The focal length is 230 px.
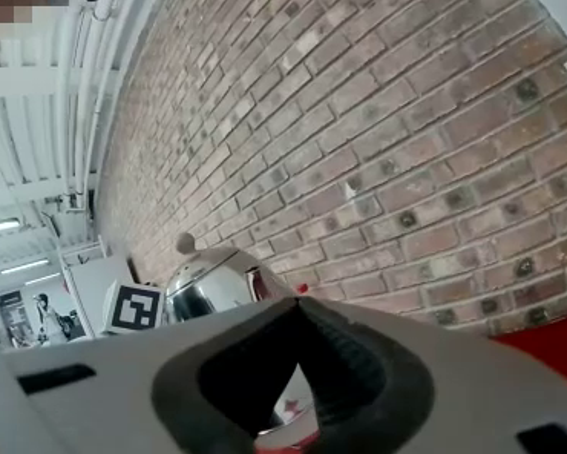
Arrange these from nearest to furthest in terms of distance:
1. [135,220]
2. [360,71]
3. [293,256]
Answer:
1. [360,71]
2. [293,256]
3. [135,220]

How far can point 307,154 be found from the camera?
53.3cm

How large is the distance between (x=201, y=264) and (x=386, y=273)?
0.419 m

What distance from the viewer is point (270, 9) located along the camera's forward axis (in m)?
0.457

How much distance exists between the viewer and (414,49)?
31.1 centimetres

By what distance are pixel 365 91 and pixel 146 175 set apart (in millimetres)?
1263

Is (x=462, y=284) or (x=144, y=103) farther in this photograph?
(x=144, y=103)

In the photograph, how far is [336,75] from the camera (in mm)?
424

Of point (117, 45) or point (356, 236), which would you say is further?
point (117, 45)

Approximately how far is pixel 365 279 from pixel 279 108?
47.9 cm

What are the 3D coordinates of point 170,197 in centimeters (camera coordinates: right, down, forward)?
(-54.7, -13.1, 106.4)

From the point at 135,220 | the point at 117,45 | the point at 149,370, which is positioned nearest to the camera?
the point at 149,370

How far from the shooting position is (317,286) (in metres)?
0.636

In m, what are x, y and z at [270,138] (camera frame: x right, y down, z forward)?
(-0.037, -0.235, 0.589)

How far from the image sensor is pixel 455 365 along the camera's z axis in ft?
0.179

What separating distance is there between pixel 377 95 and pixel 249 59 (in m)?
0.402

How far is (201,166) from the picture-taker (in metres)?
0.828

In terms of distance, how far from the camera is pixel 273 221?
0.671 meters

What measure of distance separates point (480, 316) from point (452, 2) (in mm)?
622

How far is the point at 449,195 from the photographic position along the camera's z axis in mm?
367

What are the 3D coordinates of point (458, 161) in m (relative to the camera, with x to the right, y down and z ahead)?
(0.315, -0.106, 0.338)

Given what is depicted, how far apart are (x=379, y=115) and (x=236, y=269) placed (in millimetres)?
392

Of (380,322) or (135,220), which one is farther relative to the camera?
(135,220)
